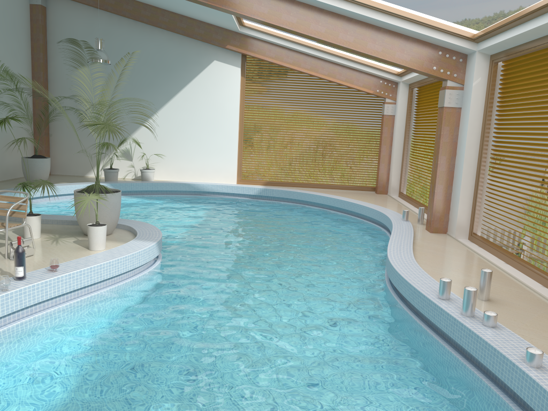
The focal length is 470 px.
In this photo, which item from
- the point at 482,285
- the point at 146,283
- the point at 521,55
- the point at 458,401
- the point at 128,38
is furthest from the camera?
the point at 128,38

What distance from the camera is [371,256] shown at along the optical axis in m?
7.63

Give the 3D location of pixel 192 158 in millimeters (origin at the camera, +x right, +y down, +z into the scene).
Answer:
(-2340, -1343, 13610)

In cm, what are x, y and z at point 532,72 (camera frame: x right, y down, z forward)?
(362, -186, 664)

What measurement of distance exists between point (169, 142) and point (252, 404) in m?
11.0

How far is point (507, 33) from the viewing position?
21.3 ft

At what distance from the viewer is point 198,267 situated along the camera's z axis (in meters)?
6.54

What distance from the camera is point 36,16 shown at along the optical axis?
41.9ft

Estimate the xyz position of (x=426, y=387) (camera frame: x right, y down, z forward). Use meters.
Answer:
(1.20, 1.44, 3.74)

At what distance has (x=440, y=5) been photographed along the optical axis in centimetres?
1687

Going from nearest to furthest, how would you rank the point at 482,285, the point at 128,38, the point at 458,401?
the point at 458,401 < the point at 482,285 < the point at 128,38

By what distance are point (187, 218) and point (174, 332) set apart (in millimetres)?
5490

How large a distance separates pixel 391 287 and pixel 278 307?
1.69 metres

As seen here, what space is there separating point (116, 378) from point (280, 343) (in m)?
1.46

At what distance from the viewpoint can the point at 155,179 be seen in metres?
13.7

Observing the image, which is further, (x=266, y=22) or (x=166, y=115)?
(x=166, y=115)

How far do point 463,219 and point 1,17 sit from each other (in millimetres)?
11479

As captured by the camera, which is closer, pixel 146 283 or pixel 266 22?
pixel 146 283

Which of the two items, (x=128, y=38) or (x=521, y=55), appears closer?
(x=521, y=55)

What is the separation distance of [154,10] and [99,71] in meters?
2.31

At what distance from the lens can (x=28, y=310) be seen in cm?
471

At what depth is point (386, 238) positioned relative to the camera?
8.97 metres

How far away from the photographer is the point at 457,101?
8.01 m
